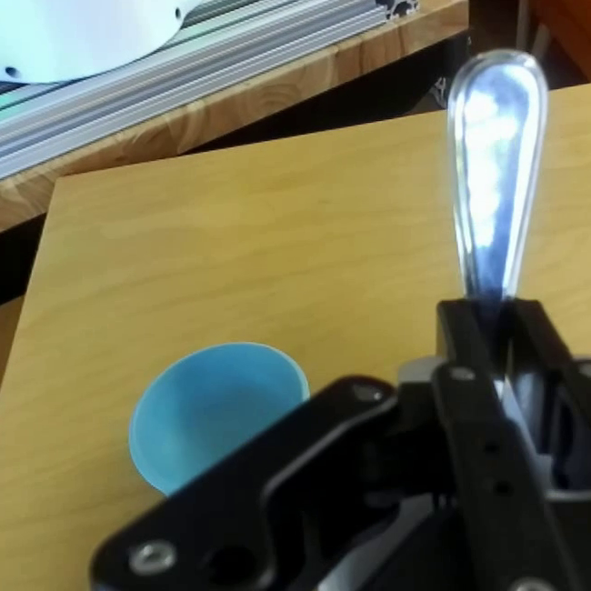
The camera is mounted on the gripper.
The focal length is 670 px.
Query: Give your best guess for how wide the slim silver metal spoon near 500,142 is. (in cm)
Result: Somewhere near 2.0 cm.
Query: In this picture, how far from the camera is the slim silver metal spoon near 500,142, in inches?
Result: Maybe 6.2 in.
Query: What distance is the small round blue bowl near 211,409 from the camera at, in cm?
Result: Roughly 28.2 cm.
